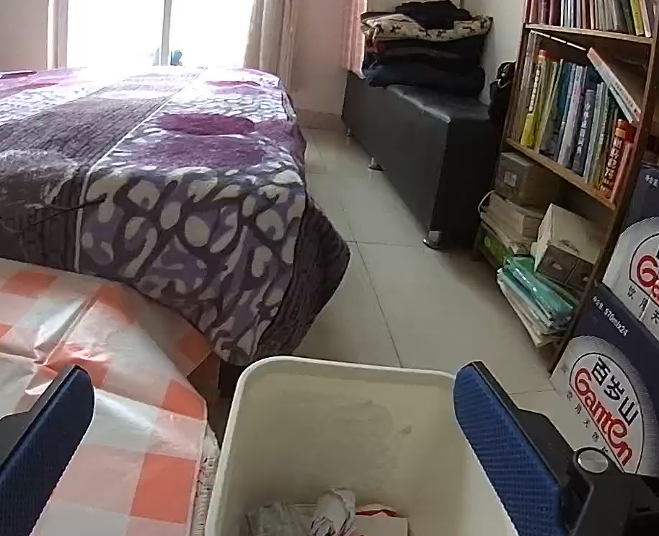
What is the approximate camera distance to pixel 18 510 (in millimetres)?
59

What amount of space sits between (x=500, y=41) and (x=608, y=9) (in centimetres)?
95.9

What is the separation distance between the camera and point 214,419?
2.076 ft

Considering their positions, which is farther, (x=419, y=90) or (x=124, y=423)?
(x=419, y=90)

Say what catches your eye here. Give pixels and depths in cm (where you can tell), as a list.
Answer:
- cream waste bin [440,387]: 41.4 cm
- bookshelf [587,49]
- crumpled paper wad [332,510]: 42.2 cm

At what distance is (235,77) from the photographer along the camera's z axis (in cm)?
141.8

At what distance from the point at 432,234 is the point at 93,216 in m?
0.99

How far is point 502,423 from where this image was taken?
0.09 m

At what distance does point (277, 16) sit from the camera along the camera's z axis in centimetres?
208.2

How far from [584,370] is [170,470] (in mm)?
737

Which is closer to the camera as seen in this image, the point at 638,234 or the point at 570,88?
the point at 638,234

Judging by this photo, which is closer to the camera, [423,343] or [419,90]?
[423,343]

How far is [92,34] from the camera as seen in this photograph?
6.961 ft

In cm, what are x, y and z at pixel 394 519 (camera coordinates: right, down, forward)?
(8.4, 29.4, 45.8)

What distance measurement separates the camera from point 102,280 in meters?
0.48

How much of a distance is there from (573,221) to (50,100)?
1288 millimetres

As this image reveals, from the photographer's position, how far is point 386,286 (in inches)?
42.10

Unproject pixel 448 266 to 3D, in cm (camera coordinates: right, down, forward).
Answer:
(32.9, -0.2, 120.2)
